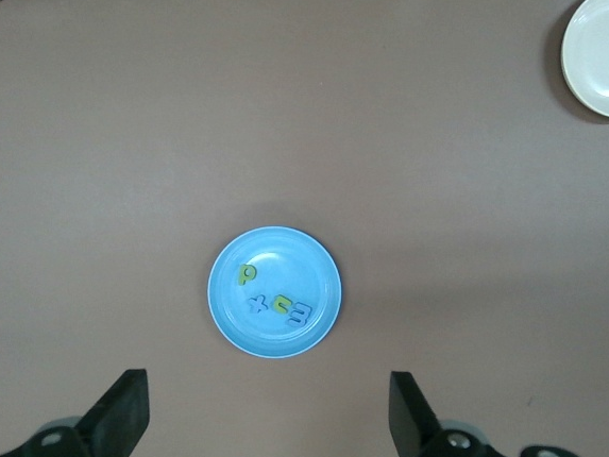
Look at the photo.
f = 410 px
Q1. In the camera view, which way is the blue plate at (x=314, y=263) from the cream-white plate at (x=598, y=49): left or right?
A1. Left

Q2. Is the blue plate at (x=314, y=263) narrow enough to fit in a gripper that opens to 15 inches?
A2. Yes

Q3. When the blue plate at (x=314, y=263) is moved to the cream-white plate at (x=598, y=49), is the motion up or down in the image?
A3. Up

